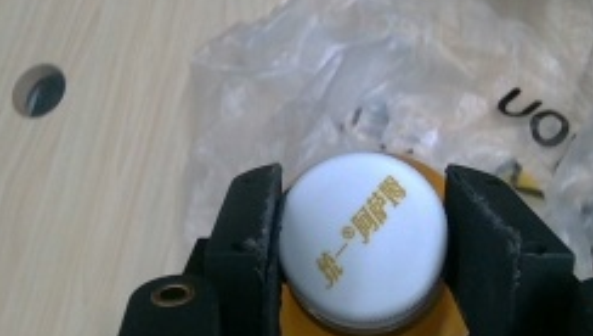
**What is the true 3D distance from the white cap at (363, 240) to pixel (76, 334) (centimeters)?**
I'd say 36.1 cm.

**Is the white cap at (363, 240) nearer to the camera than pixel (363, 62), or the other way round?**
Should be the white cap at (363, 240).

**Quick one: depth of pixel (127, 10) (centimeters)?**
Depth: 46.2 cm.

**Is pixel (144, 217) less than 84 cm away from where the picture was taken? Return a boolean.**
True

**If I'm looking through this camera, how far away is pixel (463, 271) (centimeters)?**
It's about 9.0 cm away.

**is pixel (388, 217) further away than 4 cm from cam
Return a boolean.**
True

